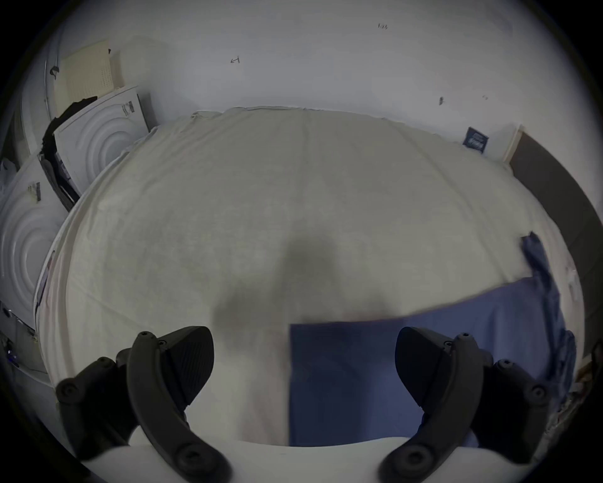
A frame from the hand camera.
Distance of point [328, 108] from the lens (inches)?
26.7 inches
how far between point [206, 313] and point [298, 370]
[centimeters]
8.9 centimeters
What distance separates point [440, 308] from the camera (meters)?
0.132 meters
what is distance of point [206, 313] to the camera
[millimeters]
132 millimeters
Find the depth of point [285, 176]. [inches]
9.8 inches
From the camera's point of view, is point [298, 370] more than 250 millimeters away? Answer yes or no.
No
